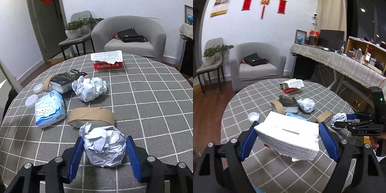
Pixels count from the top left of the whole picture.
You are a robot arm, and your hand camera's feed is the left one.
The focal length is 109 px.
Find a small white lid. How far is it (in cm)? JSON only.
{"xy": [37, 88], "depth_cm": 24.9}
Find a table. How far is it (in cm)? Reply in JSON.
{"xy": [158, 114], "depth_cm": 15.9}
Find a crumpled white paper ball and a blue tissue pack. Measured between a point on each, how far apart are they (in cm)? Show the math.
Crumpled white paper ball: pixel (104, 150), depth: about 9.7 cm
Blue tissue pack: pixel (49, 108), depth: about 18.0 cm
Difference in the image plane: about 10.8 cm
Depth difference = 18.0 - 9.7 = 8.3 cm
Distance = sqrt(difference in the image plane^2 + depth difference^2) = sqrt(10.8^2 + 8.3^2) = 13.6 cm
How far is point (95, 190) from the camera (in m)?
0.101
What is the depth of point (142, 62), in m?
0.283
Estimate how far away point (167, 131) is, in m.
0.138
